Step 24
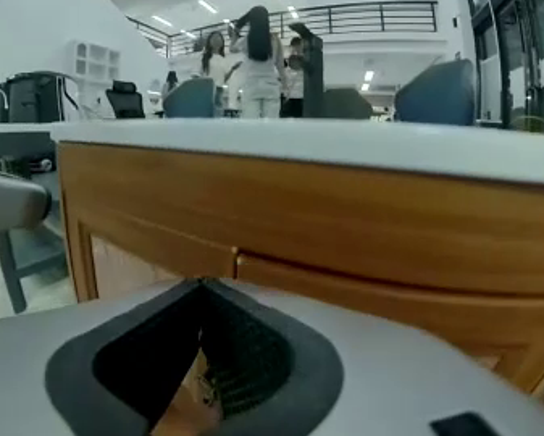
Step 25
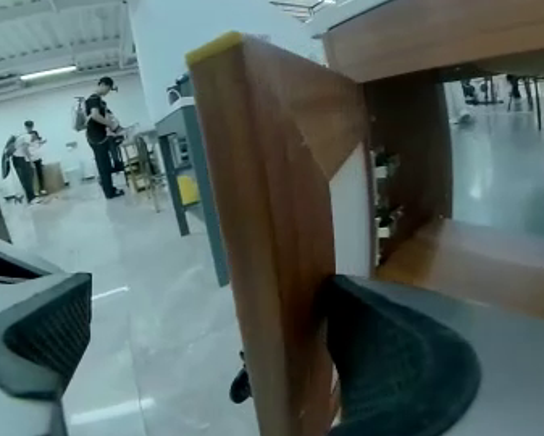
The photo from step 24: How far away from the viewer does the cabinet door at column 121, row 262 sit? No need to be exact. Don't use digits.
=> Two hundred sixty-three millimetres
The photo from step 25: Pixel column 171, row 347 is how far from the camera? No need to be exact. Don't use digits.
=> Seven hundred fifty-eight millimetres
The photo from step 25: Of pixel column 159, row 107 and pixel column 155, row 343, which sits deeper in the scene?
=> Pixel column 159, row 107
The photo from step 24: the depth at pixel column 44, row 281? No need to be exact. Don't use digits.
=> Eight hundred eighty-five millimetres
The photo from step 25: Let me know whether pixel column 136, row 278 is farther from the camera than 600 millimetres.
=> Yes
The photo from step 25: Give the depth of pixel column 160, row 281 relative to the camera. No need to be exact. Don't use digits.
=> One thousand one hundred five millimetres
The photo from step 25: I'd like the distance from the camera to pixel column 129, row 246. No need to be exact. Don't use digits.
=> One thousand four hundred sixty-three millimetres
